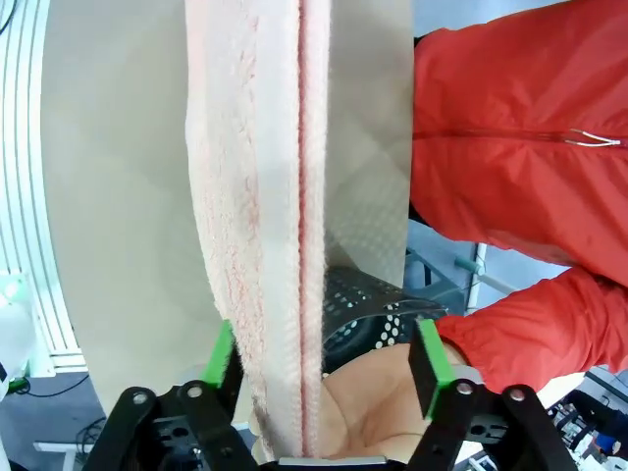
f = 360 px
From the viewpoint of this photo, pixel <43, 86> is 36 centimetres away.
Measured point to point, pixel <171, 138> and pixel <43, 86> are 22 centimetres apart.
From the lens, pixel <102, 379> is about 51 centimetres away.
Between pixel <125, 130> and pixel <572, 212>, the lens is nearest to pixel <572, 212>.
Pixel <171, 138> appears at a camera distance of 46 centimetres.
